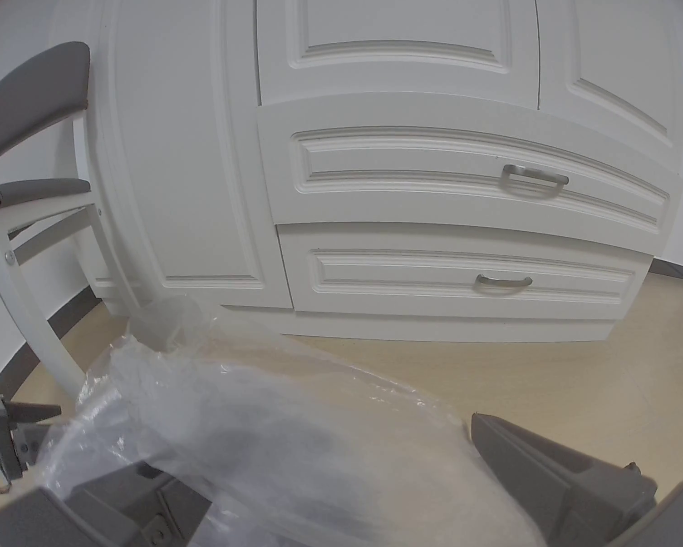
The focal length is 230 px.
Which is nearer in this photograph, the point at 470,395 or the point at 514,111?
the point at 514,111

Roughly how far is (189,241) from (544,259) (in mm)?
678

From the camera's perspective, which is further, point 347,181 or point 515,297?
point 515,297

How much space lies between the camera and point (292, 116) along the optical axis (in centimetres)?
29.8

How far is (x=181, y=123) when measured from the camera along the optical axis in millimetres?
328

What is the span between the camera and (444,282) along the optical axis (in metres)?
0.389

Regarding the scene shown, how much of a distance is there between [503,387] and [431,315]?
7.82 inches

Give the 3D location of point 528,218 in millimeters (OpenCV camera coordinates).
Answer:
(281, -92, 293)

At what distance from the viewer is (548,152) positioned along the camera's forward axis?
245 millimetres

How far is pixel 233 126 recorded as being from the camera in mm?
324

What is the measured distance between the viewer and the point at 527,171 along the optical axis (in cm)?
26.0

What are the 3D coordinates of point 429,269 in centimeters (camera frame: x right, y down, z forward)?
(14.9, -0.9, 38.3)

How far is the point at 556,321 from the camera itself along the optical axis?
38.3cm

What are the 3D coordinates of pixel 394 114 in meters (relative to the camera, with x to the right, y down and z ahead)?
(0.066, -0.209, 0.276)

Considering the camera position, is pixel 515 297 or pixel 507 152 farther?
pixel 515 297

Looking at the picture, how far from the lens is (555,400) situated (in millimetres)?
293

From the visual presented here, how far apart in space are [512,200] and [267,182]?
0.367 m

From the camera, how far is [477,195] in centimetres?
29.9

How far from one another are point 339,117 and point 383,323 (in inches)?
14.45

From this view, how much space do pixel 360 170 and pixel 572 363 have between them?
0.590m

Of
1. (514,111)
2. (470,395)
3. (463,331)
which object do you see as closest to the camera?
(514,111)

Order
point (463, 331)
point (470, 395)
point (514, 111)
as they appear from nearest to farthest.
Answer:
point (514, 111), point (470, 395), point (463, 331)

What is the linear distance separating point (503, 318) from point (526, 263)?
0.419 ft
